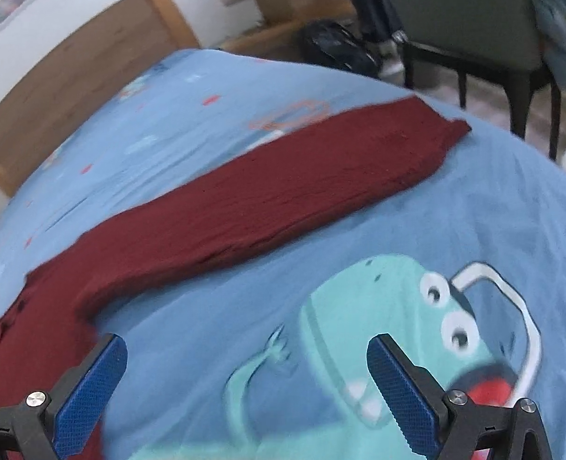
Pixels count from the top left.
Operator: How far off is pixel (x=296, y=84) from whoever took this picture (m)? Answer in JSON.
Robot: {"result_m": 0.451}
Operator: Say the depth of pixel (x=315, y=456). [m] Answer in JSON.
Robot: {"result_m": 0.123}
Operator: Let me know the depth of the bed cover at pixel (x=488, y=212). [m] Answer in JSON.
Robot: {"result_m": 0.184}
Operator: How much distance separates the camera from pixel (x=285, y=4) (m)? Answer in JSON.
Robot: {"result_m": 1.273}
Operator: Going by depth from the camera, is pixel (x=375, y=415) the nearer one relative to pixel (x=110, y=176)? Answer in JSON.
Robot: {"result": true}
